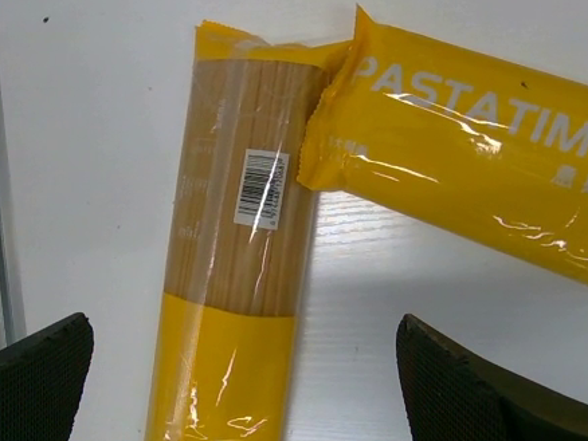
The z-distance from the camera to the spot at (x=44, y=433) is 110 millimetres.
Looking through the camera, the spot at (x=422, y=283) is about 282 millimetres away.
The camera depth at the spot at (x=7, y=16) is 347 millimetres.
The spot at (x=361, y=333) is at a depth of 289 millimetres.
